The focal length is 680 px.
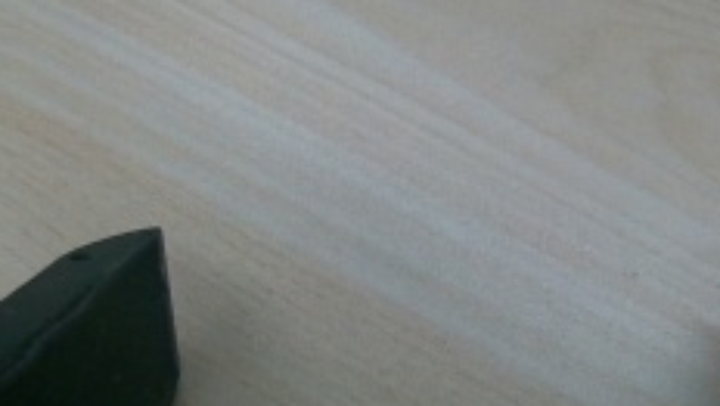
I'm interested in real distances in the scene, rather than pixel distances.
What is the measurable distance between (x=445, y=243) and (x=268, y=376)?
0.112 feet

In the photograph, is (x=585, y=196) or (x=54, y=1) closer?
(x=585, y=196)

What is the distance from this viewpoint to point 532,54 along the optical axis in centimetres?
12.7

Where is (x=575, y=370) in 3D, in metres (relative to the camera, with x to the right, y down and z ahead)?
(0.032, 0.025, 0.097)

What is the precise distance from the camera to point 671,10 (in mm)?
131

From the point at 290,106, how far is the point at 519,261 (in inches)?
1.94

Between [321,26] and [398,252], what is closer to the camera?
[398,252]

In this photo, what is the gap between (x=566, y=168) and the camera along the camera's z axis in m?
0.114

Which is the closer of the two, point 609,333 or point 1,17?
point 609,333

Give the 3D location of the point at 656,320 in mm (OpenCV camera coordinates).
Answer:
(46, 18, 100)

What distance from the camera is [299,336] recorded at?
10.2 centimetres

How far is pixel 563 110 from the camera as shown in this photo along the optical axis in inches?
4.74

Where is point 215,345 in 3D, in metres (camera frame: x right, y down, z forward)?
(-0.021, 0.021, 0.102)

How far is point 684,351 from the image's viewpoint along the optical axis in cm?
9.8

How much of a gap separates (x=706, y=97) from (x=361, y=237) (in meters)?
0.070

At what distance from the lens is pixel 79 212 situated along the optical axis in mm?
114

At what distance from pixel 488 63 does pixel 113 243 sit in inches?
3.01

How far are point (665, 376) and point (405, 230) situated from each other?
46 mm

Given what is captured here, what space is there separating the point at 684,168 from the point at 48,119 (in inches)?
4.40

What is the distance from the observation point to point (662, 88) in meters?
0.122

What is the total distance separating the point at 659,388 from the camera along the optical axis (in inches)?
3.75
